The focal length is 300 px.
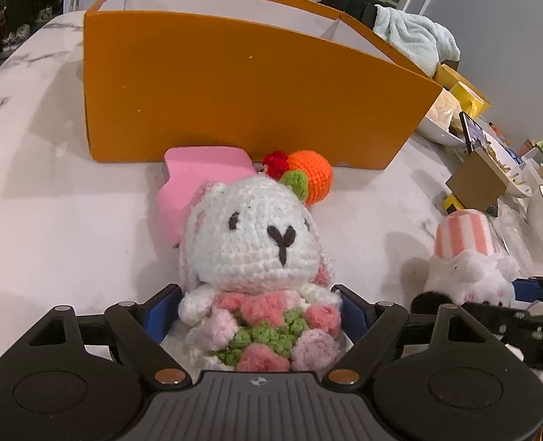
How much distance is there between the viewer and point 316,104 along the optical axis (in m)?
0.211

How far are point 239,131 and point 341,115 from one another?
8.4 cm

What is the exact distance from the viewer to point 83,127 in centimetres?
21.3

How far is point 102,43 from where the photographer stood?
0.410 feet

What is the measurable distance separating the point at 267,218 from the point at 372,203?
0.599 feet

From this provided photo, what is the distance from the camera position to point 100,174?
19.1 cm

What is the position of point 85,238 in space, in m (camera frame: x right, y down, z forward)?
(-0.117, 0.012, 0.160)

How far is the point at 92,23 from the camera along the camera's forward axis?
11.2cm

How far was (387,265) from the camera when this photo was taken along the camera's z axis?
0.228m

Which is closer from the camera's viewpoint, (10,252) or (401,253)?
(10,252)

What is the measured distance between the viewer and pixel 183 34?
0.456 ft

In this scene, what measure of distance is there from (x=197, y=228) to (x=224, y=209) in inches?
0.58

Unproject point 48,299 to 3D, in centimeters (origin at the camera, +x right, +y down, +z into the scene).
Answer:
(-12.7, 4.6, 13.0)

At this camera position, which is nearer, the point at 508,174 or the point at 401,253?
the point at 401,253

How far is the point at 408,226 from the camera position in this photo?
269 mm

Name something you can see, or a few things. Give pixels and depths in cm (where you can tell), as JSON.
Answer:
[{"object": "crocheted white bunny", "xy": [258, 240], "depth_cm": 11.1}, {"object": "crocheted orange fruit", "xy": [313, 172], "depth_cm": 20.8}, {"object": "open orange box", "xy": [250, 93], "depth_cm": 18.7}, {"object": "towel", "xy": [412, 37], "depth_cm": 64.6}, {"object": "marble table", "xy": [40, 191], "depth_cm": 16.5}, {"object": "pink block", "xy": [194, 176]}]

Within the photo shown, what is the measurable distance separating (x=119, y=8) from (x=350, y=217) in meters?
0.313

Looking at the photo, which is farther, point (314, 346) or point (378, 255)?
point (378, 255)
